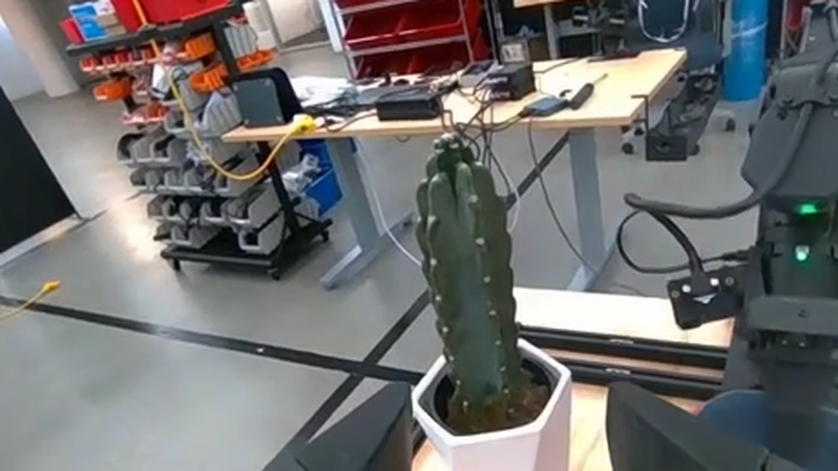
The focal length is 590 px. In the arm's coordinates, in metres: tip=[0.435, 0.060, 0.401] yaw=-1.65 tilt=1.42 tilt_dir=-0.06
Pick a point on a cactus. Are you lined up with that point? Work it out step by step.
Cactus: at (473, 276)
Spot straight below the gripper: below the picture
Offset right in the picture ≈ -0.020 m
Offset up in the picture ≈ 0.290 m
Picture right, in the arm's axes = (cos(yaw), sin(yaw)) = (cos(-1.65), sin(-1.65)) = (-0.079, -0.997)
Picture up, in the arm's axes = (-sin(yaw), cos(yaw)) = (0.997, -0.079)
Move = offset right · picture right + offset up · picture up = -0.020 · (-0.079, -0.997) + 0.290 · (0.997, -0.079) = (0.291, -0.003) m
Target = tip + move = (0.435, 0.060) + (0.291, -0.003) = (0.726, 0.057) m
Distance to move = √(0.291² + (-0.003)²) = 0.291 m
Lined up (within 0.02 m)? 0.291 ≥ 0.02, so no
